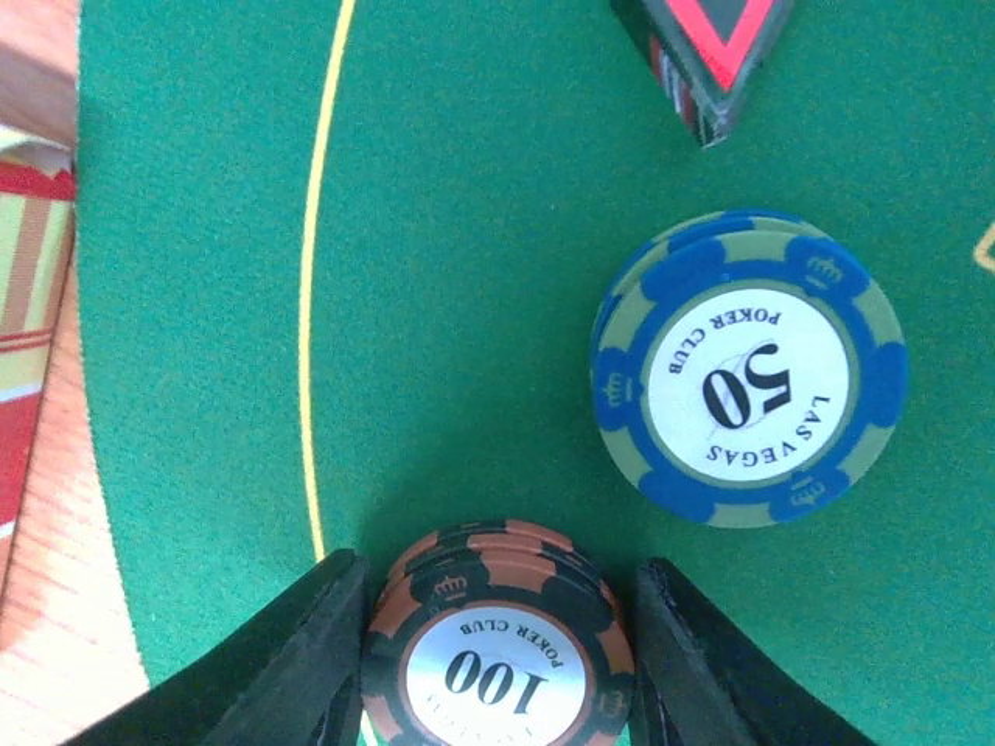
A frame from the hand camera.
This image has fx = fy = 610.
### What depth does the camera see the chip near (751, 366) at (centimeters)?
7.8 centimeters

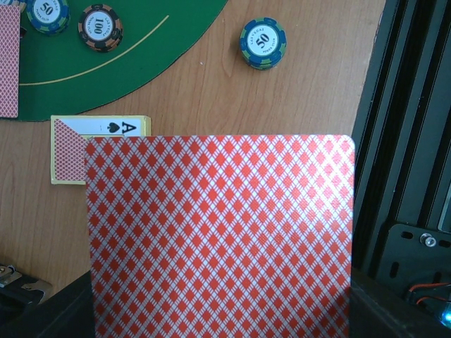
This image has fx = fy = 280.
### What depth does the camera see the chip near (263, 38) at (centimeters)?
23.8 centimeters

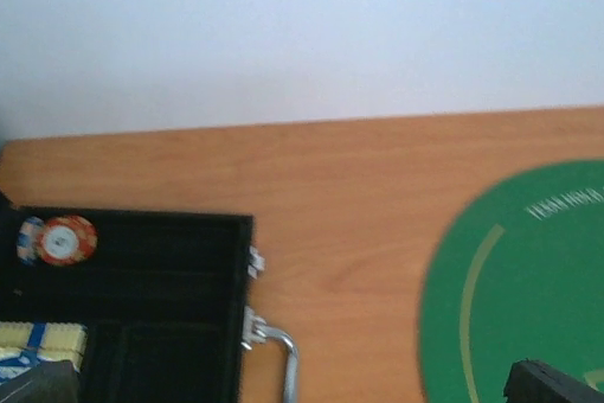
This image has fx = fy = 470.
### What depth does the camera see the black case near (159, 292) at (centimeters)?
36.0 centimeters

